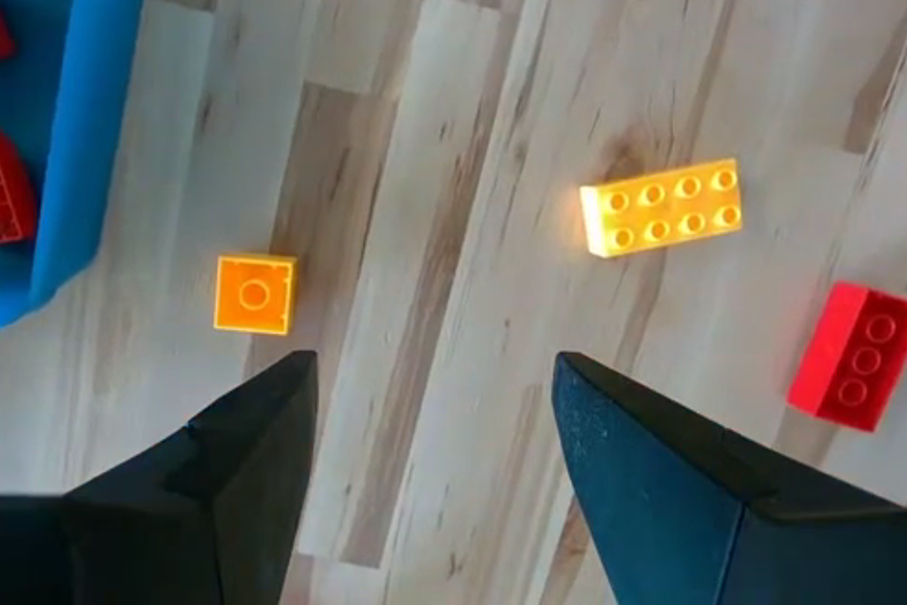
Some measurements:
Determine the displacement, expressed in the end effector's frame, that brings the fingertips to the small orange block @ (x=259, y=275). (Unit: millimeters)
left 69 mm, down 33 mm, forward 151 mm
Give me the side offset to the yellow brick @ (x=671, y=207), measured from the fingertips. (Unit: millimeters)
right 113 mm
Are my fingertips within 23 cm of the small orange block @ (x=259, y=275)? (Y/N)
Y
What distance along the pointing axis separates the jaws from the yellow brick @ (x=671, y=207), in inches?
6.4 in
